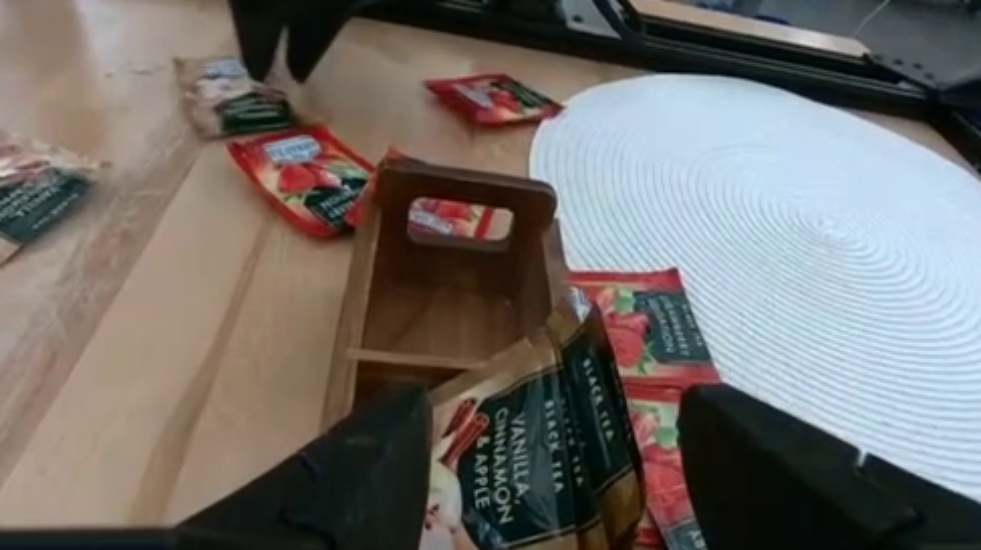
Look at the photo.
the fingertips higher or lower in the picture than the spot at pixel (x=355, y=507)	Higher.
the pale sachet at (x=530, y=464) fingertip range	5.3 centimeters.
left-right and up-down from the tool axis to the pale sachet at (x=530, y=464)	Left 0.2 centimeters, then down 3.9 centimeters.
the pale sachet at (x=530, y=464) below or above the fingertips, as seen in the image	Below.
